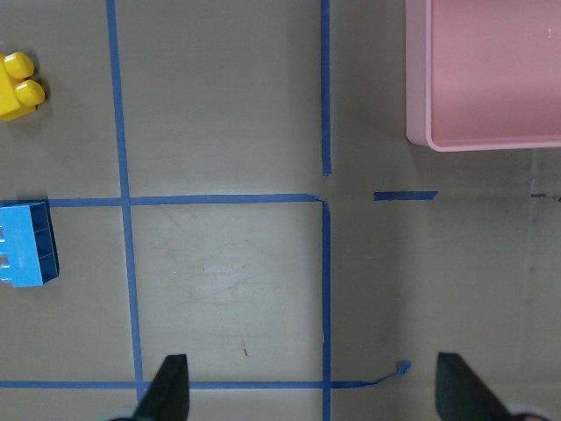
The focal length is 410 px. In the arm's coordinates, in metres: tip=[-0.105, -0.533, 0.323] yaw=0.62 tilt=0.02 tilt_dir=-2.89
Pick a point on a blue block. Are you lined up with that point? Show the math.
Blue block: at (27, 244)
Where the gripper would land: (301, 231)
Offset right in the image ~ -0.313 m
Offset up in the image ~ -0.005 m
Image right, in the arm's axes = (cos(yaw), sin(yaw)) = (cos(0.62), sin(0.62)) = (0.814, 0.581)
Image up, in the arm's axes = (-sin(yaw), cos(yaw)) = (-0.581, 0.814)
Move = offset right * image right + offset up * image up = -0.313 * (0.814, 0.581) + (-0.005) * (-0.581, 0.814) = (-0.252, -0.186) m
Target = tip + move = (-0.105, -0.533) + (-0.252, -0.186) = (-0.357, -0.719) m
Length of the move = sqrt((-0.252)**2 + (-0.186)**2) = 0.313 m
Lined up (within 0.02 m)? 0.313 >= 0.02, so no
